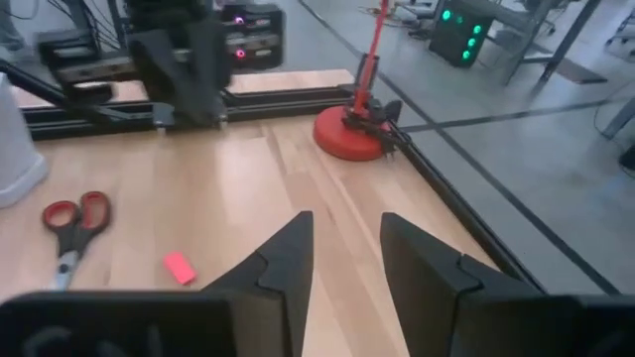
1. ok so the spot at pixel column 47, row 168 and the spot at pixel column 633, row 142, which one is further away from the camera in this shot
The spot at pixel column 633, row 142
2. Report the depth value at the spot at pixel column 321, row 36.
3.42 m
3. Do you think the spot at pixel column 623, row 85 or the spot at pixel column 546, row 194 is closer to the camera?
The spot at pixel column 546, row 194
4. For this image, determine the depth of the spot at pixel column 175, row 269.
0.38 m
